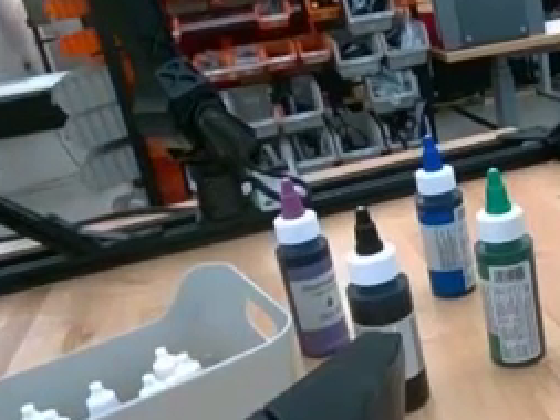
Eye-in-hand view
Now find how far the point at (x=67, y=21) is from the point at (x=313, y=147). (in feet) Straight line: 3.4 ft.
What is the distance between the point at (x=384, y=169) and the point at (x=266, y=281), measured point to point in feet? Just about 0.8 ft.
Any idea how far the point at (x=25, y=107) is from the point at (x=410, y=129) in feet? I get 4.1 ft.
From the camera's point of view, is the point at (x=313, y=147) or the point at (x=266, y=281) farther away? Probably the point at (x=313, y=147).
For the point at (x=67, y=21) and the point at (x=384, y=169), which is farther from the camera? It's the point at (x=67, y=21).
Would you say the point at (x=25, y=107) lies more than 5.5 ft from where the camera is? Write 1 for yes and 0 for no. 1
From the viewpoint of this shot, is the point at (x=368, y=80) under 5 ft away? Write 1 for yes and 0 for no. 0
